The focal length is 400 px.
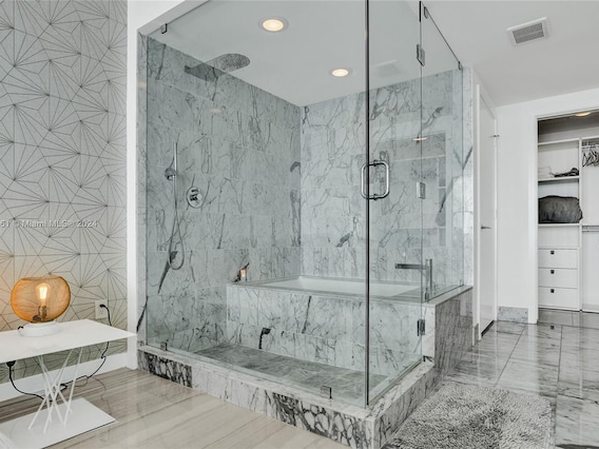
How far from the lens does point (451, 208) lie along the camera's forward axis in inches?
119

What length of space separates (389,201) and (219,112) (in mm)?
1351

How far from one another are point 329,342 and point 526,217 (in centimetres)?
297

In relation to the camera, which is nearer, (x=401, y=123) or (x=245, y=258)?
(x=401, y=123)

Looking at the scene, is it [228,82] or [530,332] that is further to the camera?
[530,332]

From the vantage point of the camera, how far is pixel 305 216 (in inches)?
134

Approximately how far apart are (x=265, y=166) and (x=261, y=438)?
6.49 ft

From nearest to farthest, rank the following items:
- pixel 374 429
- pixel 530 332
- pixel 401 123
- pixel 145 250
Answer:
pixel 374 429
pixel 401 123
pixel 145 250
pixel 530 332

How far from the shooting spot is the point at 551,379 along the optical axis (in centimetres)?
238

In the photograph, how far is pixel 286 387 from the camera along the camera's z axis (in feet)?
6.13

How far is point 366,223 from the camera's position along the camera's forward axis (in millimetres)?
1872

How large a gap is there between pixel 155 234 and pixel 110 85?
97cm

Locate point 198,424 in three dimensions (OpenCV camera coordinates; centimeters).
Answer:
(-44, 88, 178)

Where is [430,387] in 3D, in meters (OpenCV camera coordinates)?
(0.70, 0.87, 2.16)

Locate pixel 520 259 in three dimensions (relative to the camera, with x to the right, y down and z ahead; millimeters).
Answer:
(2261, 361, 4141)

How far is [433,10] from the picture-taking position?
250cm

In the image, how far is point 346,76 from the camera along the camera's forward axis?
2.48 metres

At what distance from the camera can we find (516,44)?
2942 mm

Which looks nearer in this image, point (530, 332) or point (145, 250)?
point (145, 250)

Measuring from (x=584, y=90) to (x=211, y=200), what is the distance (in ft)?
12.1

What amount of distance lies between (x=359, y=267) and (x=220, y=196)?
48.2 inches

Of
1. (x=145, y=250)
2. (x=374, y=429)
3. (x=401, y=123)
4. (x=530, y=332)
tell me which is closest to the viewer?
(x=374, y=429)

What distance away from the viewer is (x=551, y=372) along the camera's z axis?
2.51 metres
